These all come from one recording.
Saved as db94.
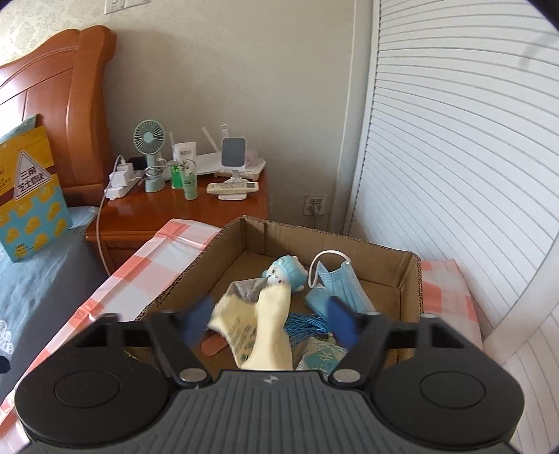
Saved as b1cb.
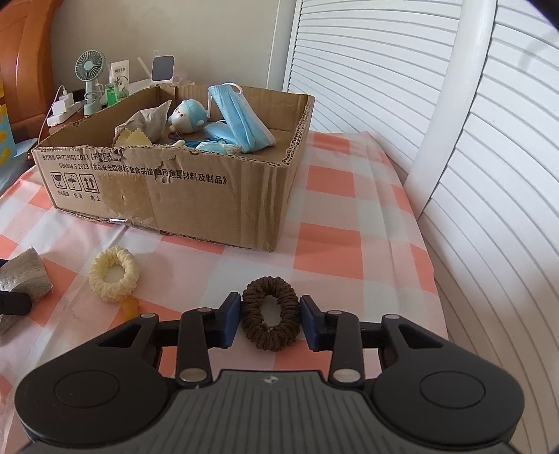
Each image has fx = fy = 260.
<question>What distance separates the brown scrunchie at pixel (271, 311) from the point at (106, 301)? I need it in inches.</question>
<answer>Roughly 4.6 in in a straight line.</answer>
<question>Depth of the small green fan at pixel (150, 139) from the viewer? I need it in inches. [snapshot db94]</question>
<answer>It's 25.4 in away.</answer>
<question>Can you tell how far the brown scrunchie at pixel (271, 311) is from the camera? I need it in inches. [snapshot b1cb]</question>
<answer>Depth: 6.1 in.</answer>
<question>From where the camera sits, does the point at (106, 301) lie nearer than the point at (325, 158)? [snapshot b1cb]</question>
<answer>Yes</answer>
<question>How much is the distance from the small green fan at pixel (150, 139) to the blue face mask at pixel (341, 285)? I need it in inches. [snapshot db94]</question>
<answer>Close to 25.9 in.</answer>
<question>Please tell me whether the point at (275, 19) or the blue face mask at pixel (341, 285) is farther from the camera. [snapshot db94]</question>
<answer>The farther one is the point at (275, 19).</answer>
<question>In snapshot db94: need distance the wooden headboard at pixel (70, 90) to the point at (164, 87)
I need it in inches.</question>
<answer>Best guess: 12.9 in.</answer>
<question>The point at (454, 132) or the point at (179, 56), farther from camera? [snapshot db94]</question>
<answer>The point at (179, 56) is further away.</answer>
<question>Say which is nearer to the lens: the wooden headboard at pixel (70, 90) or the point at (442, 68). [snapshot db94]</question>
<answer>The point at (442, 68) is nearer.</answer>
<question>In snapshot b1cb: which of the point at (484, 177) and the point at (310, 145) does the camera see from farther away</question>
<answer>The more distant is the point at (310, 145).</answer>
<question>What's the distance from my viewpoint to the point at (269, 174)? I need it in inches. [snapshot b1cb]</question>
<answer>5.9 in.</answer>
